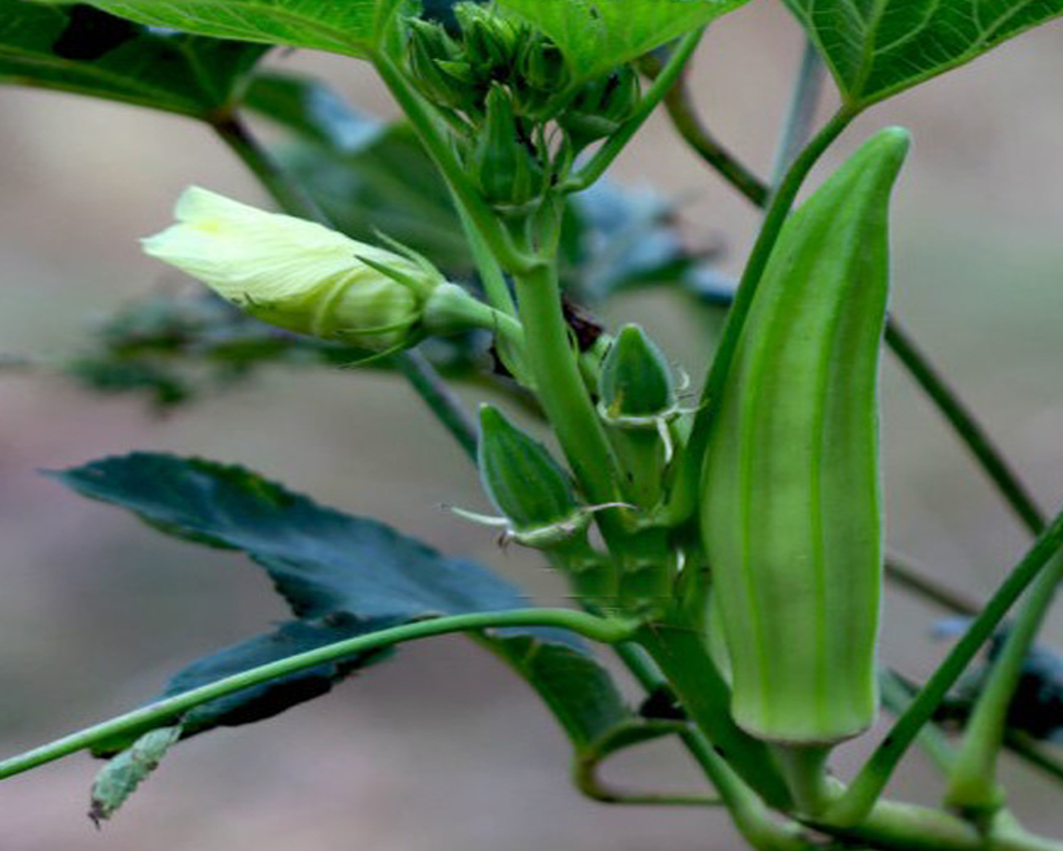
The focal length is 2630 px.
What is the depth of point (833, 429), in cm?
53.4
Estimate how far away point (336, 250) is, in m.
0.520
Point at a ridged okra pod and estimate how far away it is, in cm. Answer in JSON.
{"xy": [807, 467], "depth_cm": 53.1}
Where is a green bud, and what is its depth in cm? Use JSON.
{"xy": [314, 275], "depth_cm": 51.6}
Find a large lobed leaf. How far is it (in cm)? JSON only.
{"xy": [334, 592], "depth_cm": 61.7}
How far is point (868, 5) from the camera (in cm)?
52.9
